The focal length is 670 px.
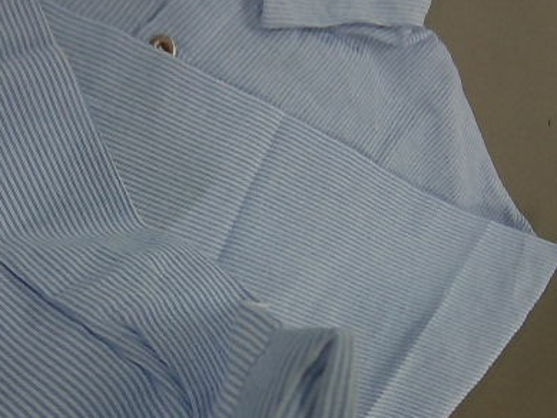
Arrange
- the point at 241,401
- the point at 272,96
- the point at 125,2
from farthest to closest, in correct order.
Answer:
the point at 272,96 → the point at 125,2 → the point at 241,401

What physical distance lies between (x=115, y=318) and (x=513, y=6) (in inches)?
11.87

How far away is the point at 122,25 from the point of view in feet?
0.961

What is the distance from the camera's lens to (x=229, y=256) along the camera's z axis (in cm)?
31.9

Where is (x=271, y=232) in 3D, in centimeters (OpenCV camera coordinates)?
(-0.4, 1.2, 32.9)

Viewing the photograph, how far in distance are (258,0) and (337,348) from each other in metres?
0.205

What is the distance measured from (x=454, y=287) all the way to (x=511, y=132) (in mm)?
106

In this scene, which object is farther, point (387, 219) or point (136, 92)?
point (387, 219)

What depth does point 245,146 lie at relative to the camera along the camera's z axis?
1.051 ft

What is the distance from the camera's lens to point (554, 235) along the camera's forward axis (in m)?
0.437

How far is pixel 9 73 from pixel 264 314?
14.6cm

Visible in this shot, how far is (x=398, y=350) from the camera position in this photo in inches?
14.37

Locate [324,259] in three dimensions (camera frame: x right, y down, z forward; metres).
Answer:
(0.024, 0.026, 0.343)

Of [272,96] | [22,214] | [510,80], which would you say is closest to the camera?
[22,214]

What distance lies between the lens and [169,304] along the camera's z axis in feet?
0.916

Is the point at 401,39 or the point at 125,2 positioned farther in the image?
the point at 401,39

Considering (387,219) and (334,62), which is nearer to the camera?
(334,62)

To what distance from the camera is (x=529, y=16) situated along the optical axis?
1.376 ft

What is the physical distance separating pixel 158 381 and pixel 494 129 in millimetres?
255

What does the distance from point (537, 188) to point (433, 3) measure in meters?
0.136

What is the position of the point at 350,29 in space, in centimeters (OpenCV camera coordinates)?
(3.7, -9.2, 34.9)

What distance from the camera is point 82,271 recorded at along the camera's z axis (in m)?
0.281

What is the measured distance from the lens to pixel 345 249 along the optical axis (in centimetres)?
35.0
